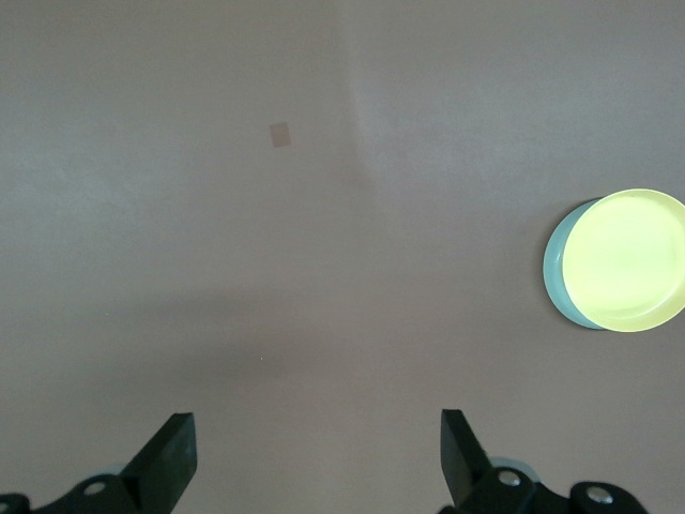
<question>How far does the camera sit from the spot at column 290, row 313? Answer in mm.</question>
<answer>about 569 millimeters</answer>
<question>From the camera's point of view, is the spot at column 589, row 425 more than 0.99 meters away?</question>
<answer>no</answer>
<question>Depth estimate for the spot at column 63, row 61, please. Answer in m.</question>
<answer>about 0.530 meters</answer>
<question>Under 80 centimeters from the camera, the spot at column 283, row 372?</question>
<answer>yes</answer>
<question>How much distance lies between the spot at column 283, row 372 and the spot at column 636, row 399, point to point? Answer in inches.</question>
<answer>about 19.8 inches</answer>
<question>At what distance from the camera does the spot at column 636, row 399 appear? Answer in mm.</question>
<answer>about 584 millimeters</answer>
